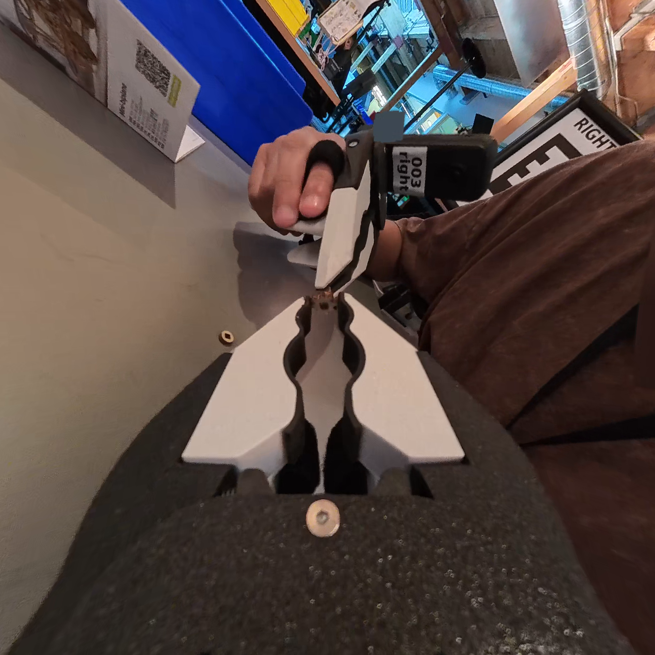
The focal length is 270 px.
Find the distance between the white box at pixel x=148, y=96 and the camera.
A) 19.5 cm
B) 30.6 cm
A
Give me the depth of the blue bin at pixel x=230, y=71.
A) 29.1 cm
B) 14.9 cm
A
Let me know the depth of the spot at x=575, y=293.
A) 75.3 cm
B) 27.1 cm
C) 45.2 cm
B
